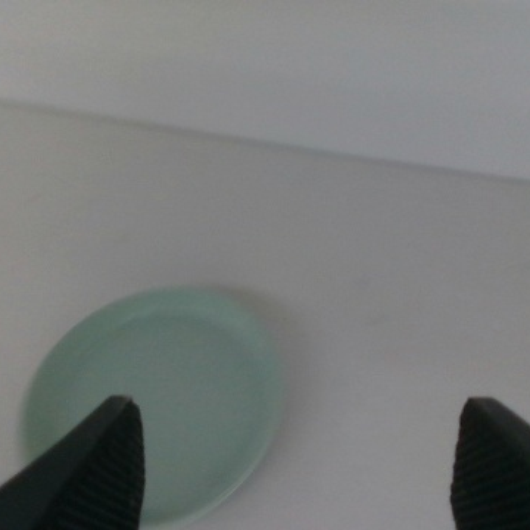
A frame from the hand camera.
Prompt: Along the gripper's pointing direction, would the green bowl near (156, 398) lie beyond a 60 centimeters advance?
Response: nope

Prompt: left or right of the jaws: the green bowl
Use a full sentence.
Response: In the photo, the green bowl is found to the left of the gripper.

